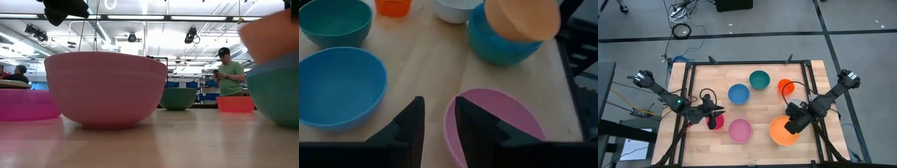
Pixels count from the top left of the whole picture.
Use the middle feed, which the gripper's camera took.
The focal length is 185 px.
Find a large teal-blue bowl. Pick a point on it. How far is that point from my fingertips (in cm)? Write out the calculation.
Where the fingertips would meet: pixel (442, 106), depth ~ 11.0 cm
Large teal-blue bowl: pixel (494, 46), depth ~ 39.2 cm
Forward = object depth - fingertip depth = 39.2 - 11.0 = 28.2 cm
Right of the fingertips ~ 13.9 cm
Down from the fingertips ~ -7.8 cm
Straight-line distance = sqrt(forward**2 + right**2 + down**2) = sqrt(28.2**2 + 13.9**2 + (-7.8)**2) = 32.4 cm
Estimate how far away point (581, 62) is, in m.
0.648
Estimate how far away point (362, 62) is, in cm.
33.3
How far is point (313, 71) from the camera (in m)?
0.301
